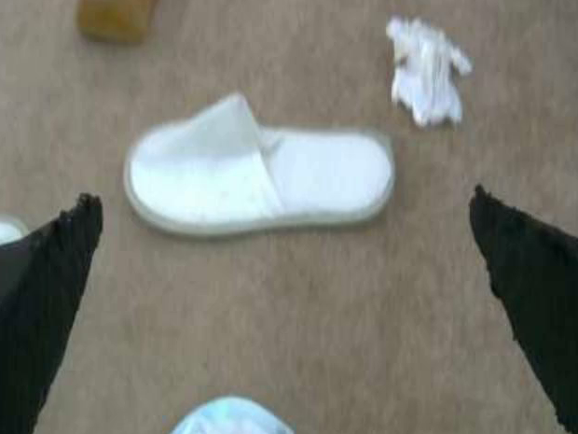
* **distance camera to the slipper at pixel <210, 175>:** 45.4 cm
